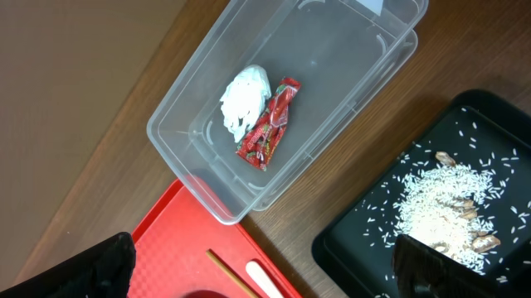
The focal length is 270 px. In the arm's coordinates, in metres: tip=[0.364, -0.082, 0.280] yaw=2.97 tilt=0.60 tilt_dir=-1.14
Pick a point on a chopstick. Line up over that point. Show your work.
Chopstick: pixel (238, 281)
Where the gripper would land: (341, 185)
Gap right in the image ≈ -0.152 m
Gap up in the image ≈ -0.153 m
Image right, in the arm's axes = (cos(yaw), sin(yaw)) = (cos(2.97), sin(2.97)) = (-0.985, 0.171)
Image up, in the arm's axes = (-sin(yaw), cos(yaw)) = (-0.171, -0.985)
Move = gap right * image right + gap up * image up = -0.152 * (-0.985, 0.171) + (-0.153) * (-0.171, -0.985) = (0.176, 0.125) m
New position = tip + move = (0.364, -0.082) + (0.176, 0.125) = (0.540, 0.043) m
Length of the move = sqrt(0.176^2 + 0.125^2) = 0.216 m
Lined up to begin with (within 0.02 m)? 0.216 >= 0.02, so no
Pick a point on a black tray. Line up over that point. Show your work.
Black tray: pixel (354, 261)
Where the gripper would land: (341, 185)
Gap right in the image ≈ 0.017 m
Gap up in the image ≈ -0.100 m
Image right, in the arm's axes = (cos(yaw), sin(yaw)) = (cos(2.97), sin(2.97)) = (-0.985, 0.171)
Image up, in the arm's axes = (-sin(yaw), cos(yaw)) = (-0.171, -0.985)
Move = gap right * image right + gap up * image up = 0.017 * (-0.985, 0.171) + (-0.100) * (-0.171, -0.985) = (0.000, 0.101) m
New position = tip + move = (0.364, -0.082) + (0.000, 0.101) = (0.364, 0.019) m
Length of the move = sqrt(0.000^2 + 0.101^2) = 0.101 m
Lined up to begin with (within 0.02 m)? 0.101 >= 0.02, so no
